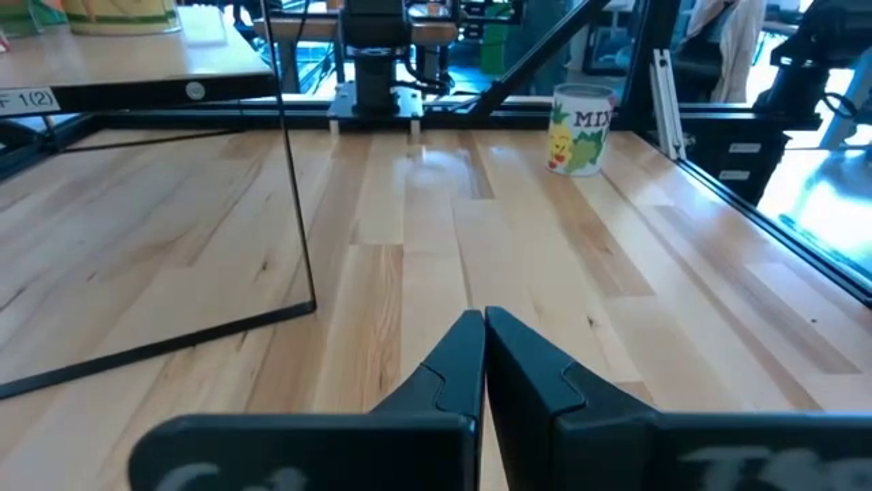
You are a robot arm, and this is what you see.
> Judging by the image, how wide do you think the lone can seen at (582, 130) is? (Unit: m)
0.061m.
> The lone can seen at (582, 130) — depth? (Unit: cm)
44.8cm.
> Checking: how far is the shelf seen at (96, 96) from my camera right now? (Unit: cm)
18.0cm.
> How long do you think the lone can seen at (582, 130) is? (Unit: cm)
9.8cm.
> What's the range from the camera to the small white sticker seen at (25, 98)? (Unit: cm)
17.2cm.
